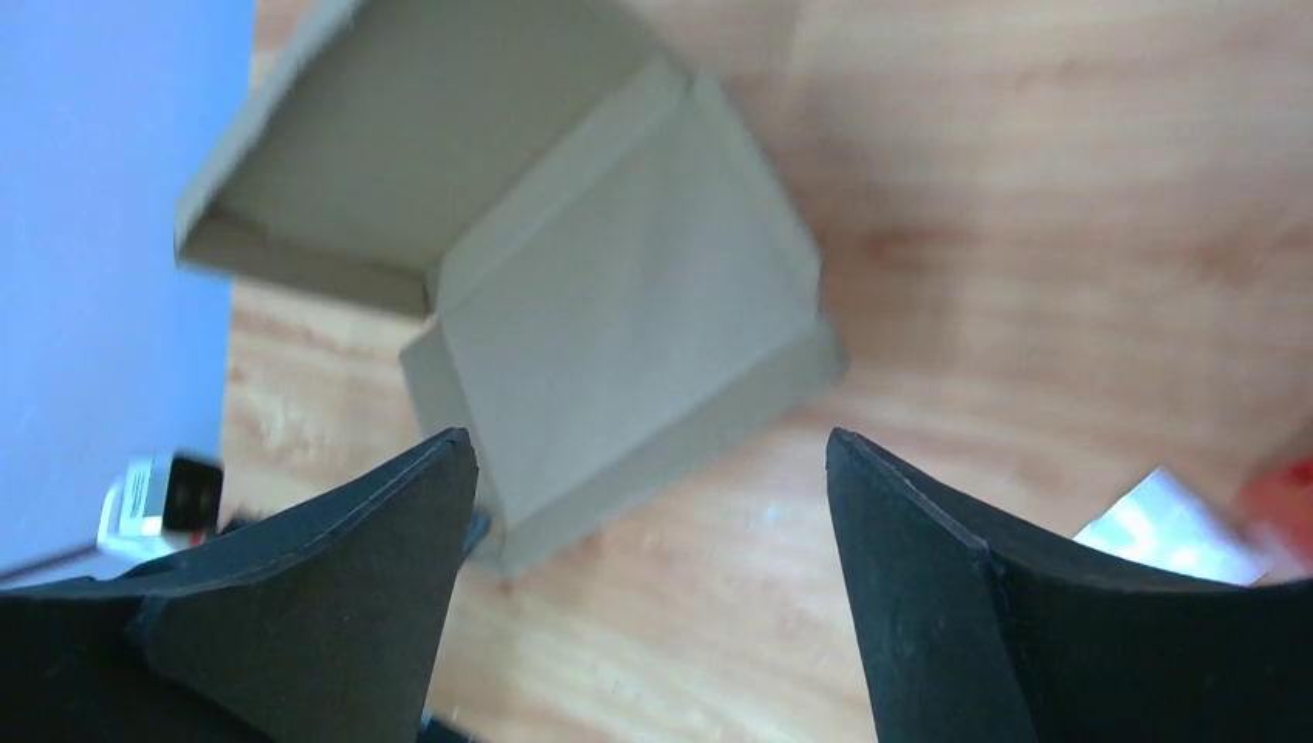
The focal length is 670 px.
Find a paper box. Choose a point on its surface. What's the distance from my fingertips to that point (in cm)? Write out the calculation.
Where the fingertips would meet: at (623, 448), depth ~ 14.9 cm
Paper box: at (480, 171), depth ~ 34.2 cm
Forward = object depth - fingertip depth = 34.2 - 14.9 = 19.3 cm
Right of the fingertips ~ -8.1 cm
Down from the fingertips ~ -12.0 cm
Total distance = sqrt(forward**2 + right**2 + down**2) = sqrt(19.3**2 + (-8.1)**2 + (-12.0)**2) = 24.1 cm
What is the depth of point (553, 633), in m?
0.428
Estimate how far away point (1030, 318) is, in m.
0.297
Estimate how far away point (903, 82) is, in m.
0.321
